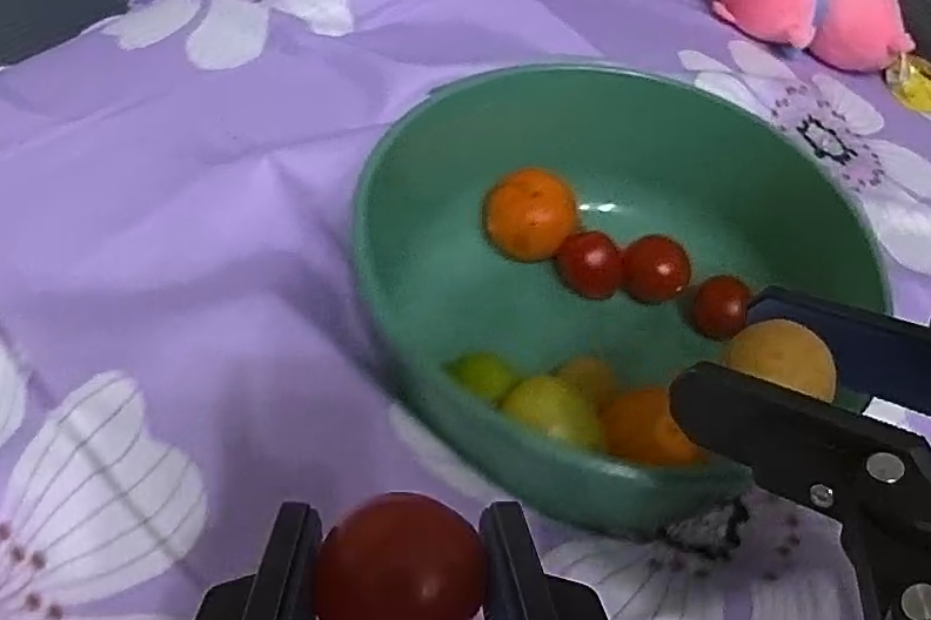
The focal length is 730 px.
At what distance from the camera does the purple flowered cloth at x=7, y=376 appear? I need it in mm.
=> Somewhere near 257 millimetres.
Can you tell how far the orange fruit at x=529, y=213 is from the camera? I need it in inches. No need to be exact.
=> 12 inches.
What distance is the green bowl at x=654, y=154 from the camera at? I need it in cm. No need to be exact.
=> I'd say 32 centimetres.
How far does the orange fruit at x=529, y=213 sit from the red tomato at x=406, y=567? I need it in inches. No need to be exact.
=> Straight line: 9 inches.
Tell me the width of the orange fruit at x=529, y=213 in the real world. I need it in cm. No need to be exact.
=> The orange fruit at x=529, y=213: about 4 centimetres.
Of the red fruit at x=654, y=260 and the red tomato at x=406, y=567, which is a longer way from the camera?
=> The red fruit is further.
